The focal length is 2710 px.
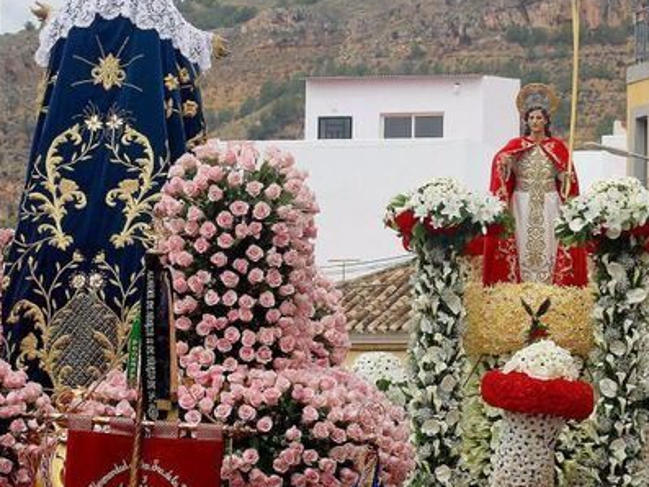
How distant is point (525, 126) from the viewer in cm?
2105

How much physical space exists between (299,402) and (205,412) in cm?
61

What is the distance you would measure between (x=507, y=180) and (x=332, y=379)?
6.08 metres

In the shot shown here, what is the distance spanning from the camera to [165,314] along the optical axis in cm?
1166

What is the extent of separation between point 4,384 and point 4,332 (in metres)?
1.32

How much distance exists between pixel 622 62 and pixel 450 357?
5956 cm

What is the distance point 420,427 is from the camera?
19.9 m

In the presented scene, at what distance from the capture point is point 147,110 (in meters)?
16.6

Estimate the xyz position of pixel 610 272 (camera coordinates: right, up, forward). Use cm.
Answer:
(209, -21, 1974)

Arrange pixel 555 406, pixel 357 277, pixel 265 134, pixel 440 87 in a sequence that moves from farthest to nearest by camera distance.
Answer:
pixel 265 134 > pixel 440 87 > pixel 357 277 > pixel 555 406

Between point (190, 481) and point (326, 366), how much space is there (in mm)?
4260

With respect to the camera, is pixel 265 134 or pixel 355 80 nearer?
pixel 355 80

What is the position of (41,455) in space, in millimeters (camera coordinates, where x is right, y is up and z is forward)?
(-1532, -1147, 14761)

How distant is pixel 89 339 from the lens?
53.1 feet

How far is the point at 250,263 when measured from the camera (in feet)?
48.8

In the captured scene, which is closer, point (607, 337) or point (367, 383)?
point (367, 383)

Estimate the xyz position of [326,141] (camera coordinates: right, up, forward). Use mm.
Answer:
(32, 1966, 52240)

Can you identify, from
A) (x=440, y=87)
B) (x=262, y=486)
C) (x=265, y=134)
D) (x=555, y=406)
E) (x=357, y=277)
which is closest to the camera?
(x=262, y=486)

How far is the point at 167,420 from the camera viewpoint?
1178 cm

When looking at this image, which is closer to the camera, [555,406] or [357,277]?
[555,406]

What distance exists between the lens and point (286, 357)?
14953 millimetres

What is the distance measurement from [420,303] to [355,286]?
956 inches

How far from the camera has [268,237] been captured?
49.1 feet
